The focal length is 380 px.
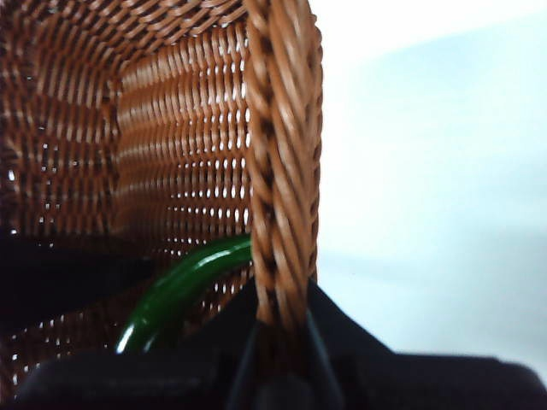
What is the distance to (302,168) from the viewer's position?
0.09 m

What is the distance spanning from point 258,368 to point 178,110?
0.513 feet

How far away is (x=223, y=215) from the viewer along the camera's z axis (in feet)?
0.61

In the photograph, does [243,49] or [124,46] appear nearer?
[243,49]

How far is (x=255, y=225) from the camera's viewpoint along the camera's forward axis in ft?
0.31

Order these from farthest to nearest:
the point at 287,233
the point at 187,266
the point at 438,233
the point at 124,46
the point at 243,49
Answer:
the point at 438,233 → the point at 124,46 → the point at 243,49 → the point at 187,266 → the point at 287,233

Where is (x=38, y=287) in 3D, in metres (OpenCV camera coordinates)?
(-0.098, 0.034, 0.157)

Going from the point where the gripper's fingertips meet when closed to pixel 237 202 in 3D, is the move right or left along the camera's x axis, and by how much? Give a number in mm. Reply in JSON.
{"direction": "left", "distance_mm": 21}

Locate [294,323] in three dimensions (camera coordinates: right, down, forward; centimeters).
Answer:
(0.4, 3.1, 9.8)

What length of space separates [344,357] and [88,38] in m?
0.22

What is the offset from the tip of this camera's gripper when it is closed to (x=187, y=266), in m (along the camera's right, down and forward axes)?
(-0.037, -0.005, 0.027)

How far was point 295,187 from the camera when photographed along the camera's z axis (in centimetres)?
9.3

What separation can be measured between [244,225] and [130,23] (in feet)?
0.41

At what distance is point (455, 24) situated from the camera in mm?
321

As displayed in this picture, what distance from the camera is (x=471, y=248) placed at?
0.26m

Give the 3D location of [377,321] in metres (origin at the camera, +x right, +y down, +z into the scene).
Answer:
(0.071, 0.087, 0.284)

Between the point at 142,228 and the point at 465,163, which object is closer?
the point at 142,228

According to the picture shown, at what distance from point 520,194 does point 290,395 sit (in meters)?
0.24

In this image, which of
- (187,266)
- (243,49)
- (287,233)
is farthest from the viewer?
(243,49)

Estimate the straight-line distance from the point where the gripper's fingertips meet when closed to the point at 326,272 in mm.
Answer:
207

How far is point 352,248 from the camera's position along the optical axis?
0.32 meters

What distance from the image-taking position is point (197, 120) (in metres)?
0.20

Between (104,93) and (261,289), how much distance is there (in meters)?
0.20

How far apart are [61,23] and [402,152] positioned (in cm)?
24.7

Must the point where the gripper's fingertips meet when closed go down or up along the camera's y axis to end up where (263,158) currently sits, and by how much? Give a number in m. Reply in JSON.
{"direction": "up", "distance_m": 0.041}

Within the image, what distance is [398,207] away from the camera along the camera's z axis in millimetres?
300

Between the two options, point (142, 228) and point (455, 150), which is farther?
point (455, 150)
